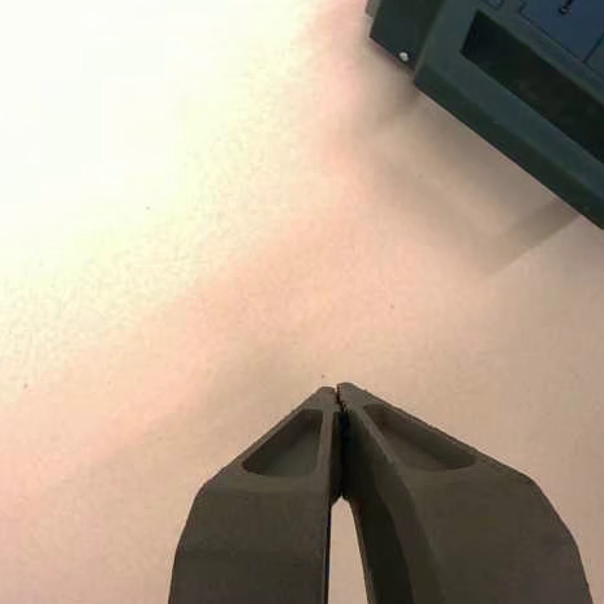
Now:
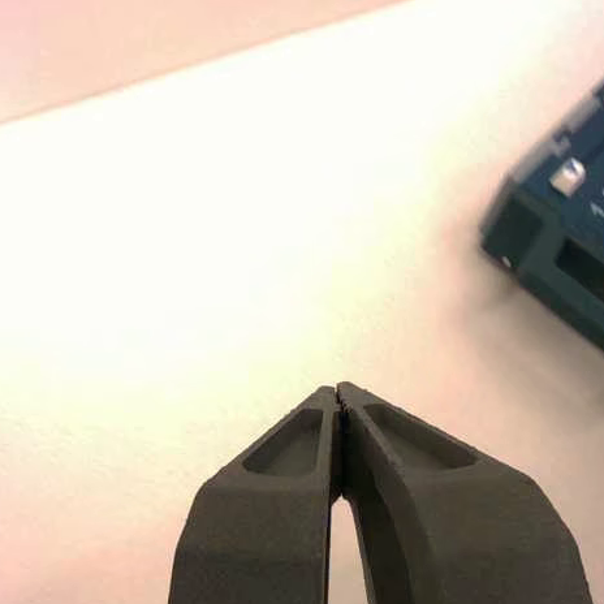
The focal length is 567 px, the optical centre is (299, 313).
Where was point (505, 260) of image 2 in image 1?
[403, 56]
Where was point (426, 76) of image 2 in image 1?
out of view
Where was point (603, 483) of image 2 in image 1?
[525, 325]
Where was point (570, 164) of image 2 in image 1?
out of view
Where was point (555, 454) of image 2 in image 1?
[470, 300]
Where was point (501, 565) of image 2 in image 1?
on the gripper
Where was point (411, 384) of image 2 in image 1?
[293, 236]
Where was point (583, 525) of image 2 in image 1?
[502, 376]
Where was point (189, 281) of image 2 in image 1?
out of view
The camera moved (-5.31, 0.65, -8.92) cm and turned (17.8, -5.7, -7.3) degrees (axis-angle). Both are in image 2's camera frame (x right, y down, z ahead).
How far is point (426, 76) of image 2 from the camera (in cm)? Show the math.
Match in image 1: out of view, so can't triangulate
Depth by eye ≈ 51.4 cm
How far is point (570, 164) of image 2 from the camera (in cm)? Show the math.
Match in image 1: out of view, so can't triangulate
Depth by eye ≈ 36.5 cm
